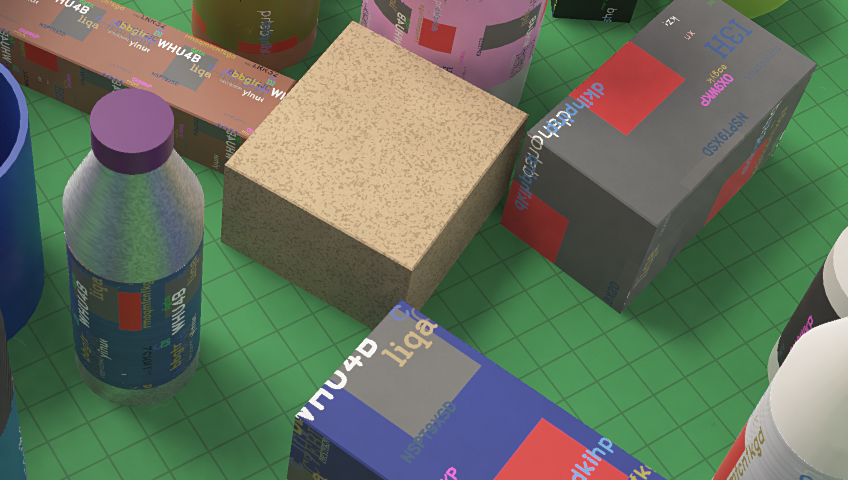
Distance of the bottle at (134, 254) from the lens? Report lengths in metres. Answer in a sentence.
The camera is separated from the bottle at (134, 254) by 0.61 meters.
Could you estimate how far the surface at (776, 443) is from the camera? Report lengths in metres. Answer in a sentence.
The range from the camera to the surface at (776, 443) is 0.62 meters.
Determine whether the box at (370, 176) is located at a distance greater than 0.57 meters from the camera. Yes or no?
Yes
I'd like the distance from the camera to the surface at (314, 373). Report lengths in metres. Answer in a sentence.
In this image, the depth of the surface at (314, 373) is roughly 0.73 meters.
I'd like the distance from the camera to the surface at (83, 57). Report lengths in metres. Answer in a sentence.
As far as I can tell, the surface at (83, 57) is 0.77 meters from the camera.
